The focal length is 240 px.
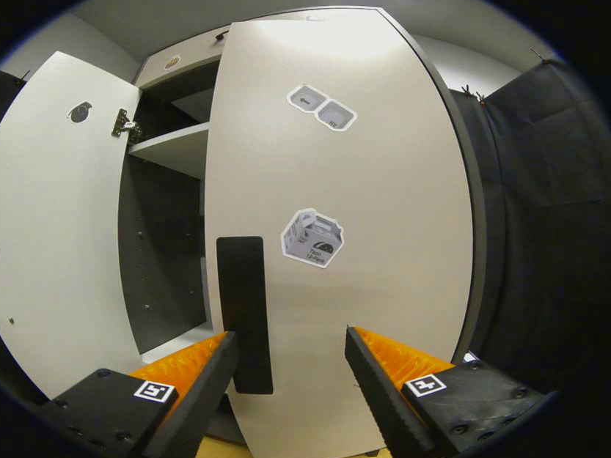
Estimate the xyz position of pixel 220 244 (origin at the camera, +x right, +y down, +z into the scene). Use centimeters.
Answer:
(-6.6, 1.4, 17.5)

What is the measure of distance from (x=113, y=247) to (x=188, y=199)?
0.264 m

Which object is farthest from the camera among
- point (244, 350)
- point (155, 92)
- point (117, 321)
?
point (155, 92)

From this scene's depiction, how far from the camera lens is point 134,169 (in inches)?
13.10

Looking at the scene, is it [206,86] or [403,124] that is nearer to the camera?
[403,124]

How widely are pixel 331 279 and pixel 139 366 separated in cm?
40.0

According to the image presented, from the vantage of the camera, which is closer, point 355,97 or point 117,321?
point 355,97

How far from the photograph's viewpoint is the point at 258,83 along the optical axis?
20.7 centimetres

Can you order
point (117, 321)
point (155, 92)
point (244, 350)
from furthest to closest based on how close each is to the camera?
point (155, 92), point (117, 321), point (244, 350)

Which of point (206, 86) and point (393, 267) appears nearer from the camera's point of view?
point (393, 267)

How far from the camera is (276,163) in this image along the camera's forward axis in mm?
201

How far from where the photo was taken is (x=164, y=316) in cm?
39.4

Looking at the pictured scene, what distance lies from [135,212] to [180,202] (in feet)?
0.488

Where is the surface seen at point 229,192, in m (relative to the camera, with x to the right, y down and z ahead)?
(-0.067, -0.038, 0.201)

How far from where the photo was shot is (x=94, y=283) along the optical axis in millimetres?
231

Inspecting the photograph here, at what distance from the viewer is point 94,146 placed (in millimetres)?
227

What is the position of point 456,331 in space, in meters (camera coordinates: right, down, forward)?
(0.159, 0.119, 0.185)

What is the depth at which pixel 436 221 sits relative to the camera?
192mm

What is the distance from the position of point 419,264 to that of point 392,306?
0.159 feet

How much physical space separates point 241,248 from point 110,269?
0.274 metres

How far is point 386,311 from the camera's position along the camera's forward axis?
7.58 inches

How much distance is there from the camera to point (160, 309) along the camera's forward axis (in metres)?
0.385

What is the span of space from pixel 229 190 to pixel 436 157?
200mm
